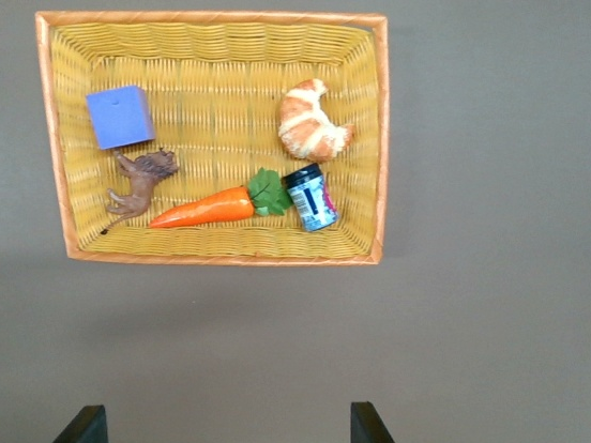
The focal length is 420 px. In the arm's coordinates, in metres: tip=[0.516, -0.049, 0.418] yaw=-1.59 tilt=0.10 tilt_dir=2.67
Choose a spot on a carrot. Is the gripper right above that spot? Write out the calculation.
Carrot: at (230, 203)
Spot straight below the gripper: (259, 245)
Gap right in the image ≈ -0.036 m
Gap up in the image ≈ 0.052 m
Image right, in the arm's axes = (cos(yaw), sin(yaw)) = (cos(-1.59), sin(-1.59)) = (-0.019, -1.000)
Image up, in the arm's axes = (-sin(yaw), cos(yaw)) = (1.000, -0.019)
Move = gap right * image right + gap up * image up = -0.036 * (-0.019, -1.000) + 0.052 * (1.000, -0.019) = (0.053, 0.035) m
Goal = tip + move = (0.516, -0.049) + (0.053, 0.035) = (0.569, -0.014) m
Length of the move = sqrt(0.053^2 + 0.035^2) = 0.064 m
Lined up (within 0.02 m)? 0.064 >= 0.02, so no
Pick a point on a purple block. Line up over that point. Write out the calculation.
Purple block: at (119, 111)
Spot straight below the gripper: (259, 245)
Gap right in the image ≈ -0.160 m
Gap up in the image ≈ 0.163 m
Image right, in the arm's axes = (cos(yaw), sin(yaw)) = (cos(-1.59), sin(-1.59)) = (-0.019, -1.000)
Image up, in the arm's axes = (-sin(yaw), cos(yaw)) = (1.000, -0.019)
Move = gap right * image right + gap up * image up = -0.160 * (-0.019, -1.000) + 0.163 * (1.000, -0.019) = (0.166, 0.157) m
Goal = tip + move = (0.516, -0.049) + (0.166, 0.157) = (0.682, 0.108) m
Length of the move = sqrt(0.166^2 + 0.157^2) = 0.228 m
Lined up to begin with (within 0.02 m)? 0.228 >= 0.02, so no
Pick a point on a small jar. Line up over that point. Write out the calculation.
Small jar: at (306, 187)
Spot straight below the gripper: (259, 245)
Gap right in the image ≈ 0.060 m
Gap up in the image ≈ 0.072 m
Image right, in the arm's axes = (cos(yaw), sin(yaw)) = (cos(-1.59), sin(-1.59)) = (-0.019, -1.000)
Image up, in the arm's axes = (-sin(yaw), cos(yaw)) = (1.000, -0.019)
Move = gap right * image right + gap up * image up = 0.060 * (-0.019, -1.000) + 0.072 * (1.000, -0.019) = (0.071, -0.061) m
Goal = tip + move = (0.516, -0.049) + (0.071, -0.061) = (0.587, -0.110) m
Length of the move = sqrt(0.071^2 + (-0.061)^2) = 0.094 m
Lined up to begin with (within 0.02 m)? 0.094 >= 0.02, so no
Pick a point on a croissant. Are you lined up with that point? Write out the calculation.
Croissant: at (312, 138)
Spot straight below the gripper: (259, 245)
Gap right in the image ≈ 0.065 m
Gap up in the image ≈ 0.131 m
Image right, in the arm's axes = (cos(yaw), sin(yaw)) = (cos(-1.59), sin(-1.59)) = (-0.019, -1.000)
Image up, in the arm's axes = (-sin(yaw), cos(yaw)) = (1.000, -0.019)
Move = gap right * image right + gap up * image up = 0.065 * (-0.019, -1.000) + 0.131 * (1.000, -0.019) = (0.130, -0.067) m
Goal = tip + move = (0.516, -0.049) + (0.130, -0.067) = (0.646, -0.116) m
Length of the move = sqrt(0.130^2 + (-0.067)^2) = 0.146 m
Lined up (within 0.02 m)? 0.146 >= 0.02, so no
